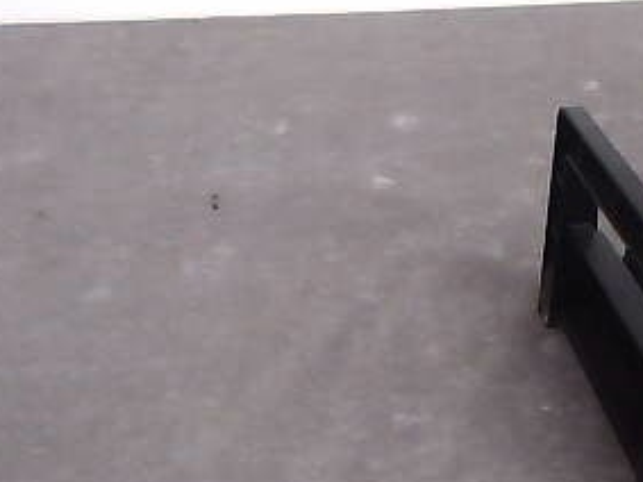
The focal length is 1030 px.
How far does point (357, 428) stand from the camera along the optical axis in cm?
32.6

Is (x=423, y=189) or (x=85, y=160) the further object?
(x=85, y=160)

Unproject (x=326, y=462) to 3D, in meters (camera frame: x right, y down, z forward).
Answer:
(0.001, 0.068, 0.313)

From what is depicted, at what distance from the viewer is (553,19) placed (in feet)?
2.282

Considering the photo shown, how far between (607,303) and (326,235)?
0.156 meters

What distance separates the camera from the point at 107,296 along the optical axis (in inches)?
16.06

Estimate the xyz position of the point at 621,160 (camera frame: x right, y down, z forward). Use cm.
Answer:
(9.1, -2.4, 31.2)

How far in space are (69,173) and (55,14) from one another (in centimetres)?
26.0

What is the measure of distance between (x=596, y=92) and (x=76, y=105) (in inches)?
11.38

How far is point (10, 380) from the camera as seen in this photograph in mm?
359

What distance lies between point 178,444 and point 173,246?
133mm

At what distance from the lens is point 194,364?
363 millimetres

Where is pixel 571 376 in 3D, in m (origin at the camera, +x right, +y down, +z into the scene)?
(0.085, 0.046, 0.346)

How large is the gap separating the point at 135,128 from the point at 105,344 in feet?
0.678

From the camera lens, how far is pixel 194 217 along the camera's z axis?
18.28 inches

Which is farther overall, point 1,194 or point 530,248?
point 1,194

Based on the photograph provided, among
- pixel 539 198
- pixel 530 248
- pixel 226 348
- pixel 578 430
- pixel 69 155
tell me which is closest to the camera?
pixel 578 430

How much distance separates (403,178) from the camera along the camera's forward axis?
0.492 metres

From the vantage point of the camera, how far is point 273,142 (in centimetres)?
53.5

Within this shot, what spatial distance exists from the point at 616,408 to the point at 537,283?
95 millimetres

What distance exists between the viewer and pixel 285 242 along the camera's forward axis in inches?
17.34

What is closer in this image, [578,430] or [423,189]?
[578,430]

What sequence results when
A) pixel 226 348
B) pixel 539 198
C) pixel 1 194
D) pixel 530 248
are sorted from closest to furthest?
pixel 226 348, pixel 530 248, pixel 539 198, pixel 1 194
